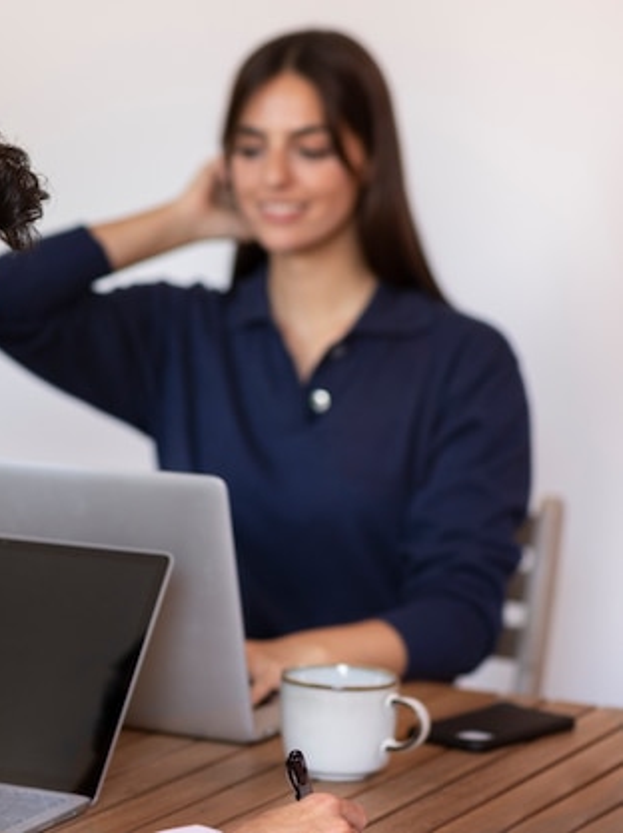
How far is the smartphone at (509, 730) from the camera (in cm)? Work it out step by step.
Opposite edges: (432, 744), (559, 714)
True span across the line of sight: about 10.6 cm
Span in the image = sqrt((559 - 432)^2 + (744 - 714)^2) = 130 px
Focal length: about 3230 px
Depth = focal length * true span / span in the image = 3230 * 10.6 / 130 = 263.4 cm
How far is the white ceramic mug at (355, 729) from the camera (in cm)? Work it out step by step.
Opposite edges: (281, 722), (431, 722)
True span across the line of sight: about 11.6 cm
Span in the image = 431 - 281 = 150 px
Depth = focal length * true span / span in the image = 3230 * 11.6 / 150 = 249.8 cm
